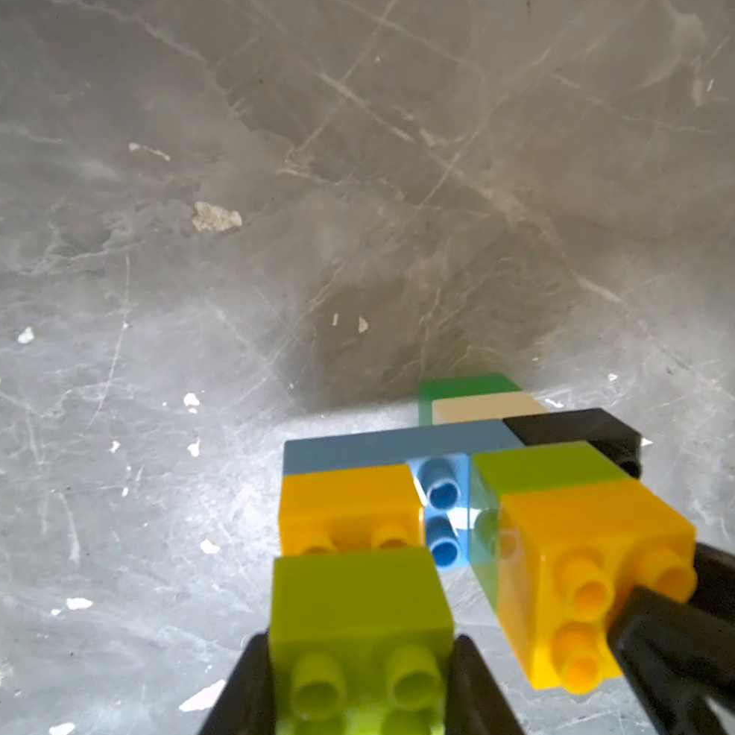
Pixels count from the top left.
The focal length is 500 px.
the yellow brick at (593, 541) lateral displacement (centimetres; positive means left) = -4.4
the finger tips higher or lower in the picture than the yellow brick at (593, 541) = lower
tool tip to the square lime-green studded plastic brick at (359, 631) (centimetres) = 1.8
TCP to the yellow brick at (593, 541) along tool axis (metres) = 0.007
